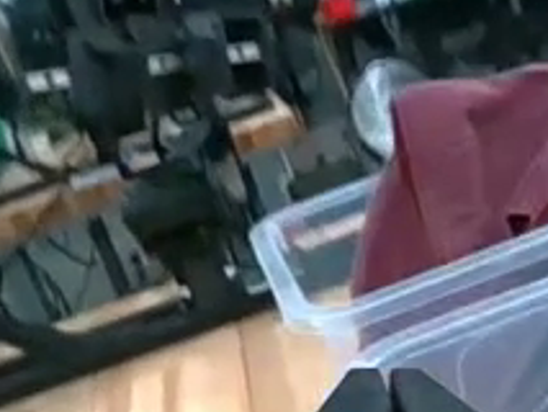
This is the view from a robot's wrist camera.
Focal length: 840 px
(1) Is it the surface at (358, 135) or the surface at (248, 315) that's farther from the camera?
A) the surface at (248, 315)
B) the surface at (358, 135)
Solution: B)
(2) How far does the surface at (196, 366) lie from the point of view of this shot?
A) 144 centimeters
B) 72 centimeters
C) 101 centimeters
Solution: B)
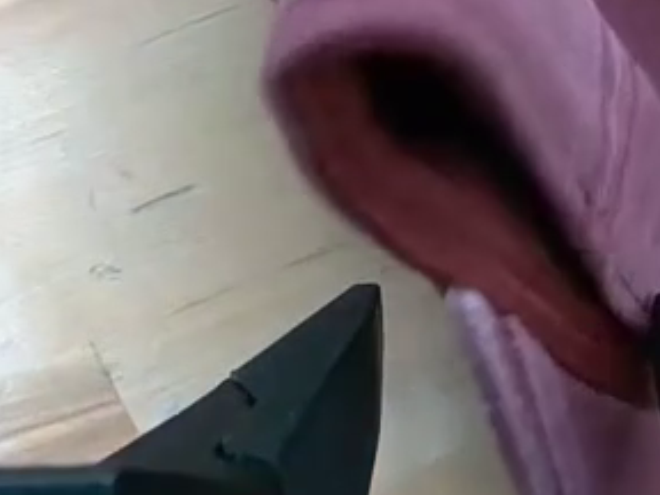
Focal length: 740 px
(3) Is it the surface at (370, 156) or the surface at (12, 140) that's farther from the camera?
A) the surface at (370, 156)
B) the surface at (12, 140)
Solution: B)
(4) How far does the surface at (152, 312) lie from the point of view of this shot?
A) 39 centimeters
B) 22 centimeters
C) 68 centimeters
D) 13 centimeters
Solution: D)
